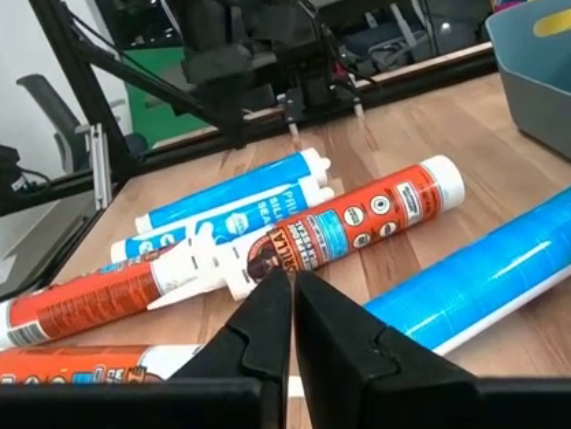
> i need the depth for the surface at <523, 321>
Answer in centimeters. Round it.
~30 centimeters
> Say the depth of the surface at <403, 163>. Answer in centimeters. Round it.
~54 centimeters
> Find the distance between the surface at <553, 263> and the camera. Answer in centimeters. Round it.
~27 centimeters
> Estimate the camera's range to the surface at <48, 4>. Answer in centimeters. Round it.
~67 centimeters
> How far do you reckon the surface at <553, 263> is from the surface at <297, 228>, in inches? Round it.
~7 inches
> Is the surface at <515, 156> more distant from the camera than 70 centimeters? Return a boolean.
False
